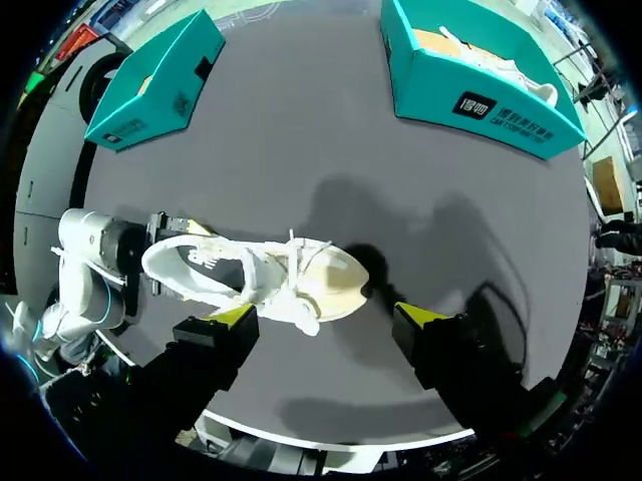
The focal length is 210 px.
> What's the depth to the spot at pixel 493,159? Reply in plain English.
Depth: 265 mm.
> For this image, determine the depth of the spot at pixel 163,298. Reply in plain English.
Depth: 314 mm.
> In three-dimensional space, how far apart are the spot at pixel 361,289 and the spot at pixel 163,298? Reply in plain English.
About 377 mm.
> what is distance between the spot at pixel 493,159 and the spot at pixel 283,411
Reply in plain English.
Looks like 578 mm.
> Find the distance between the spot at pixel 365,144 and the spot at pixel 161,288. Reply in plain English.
About 384 mm apart.
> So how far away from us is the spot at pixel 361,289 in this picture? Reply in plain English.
The spot at pixel 361,289 sits about 224 mm away.
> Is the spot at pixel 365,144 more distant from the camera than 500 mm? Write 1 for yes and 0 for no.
0
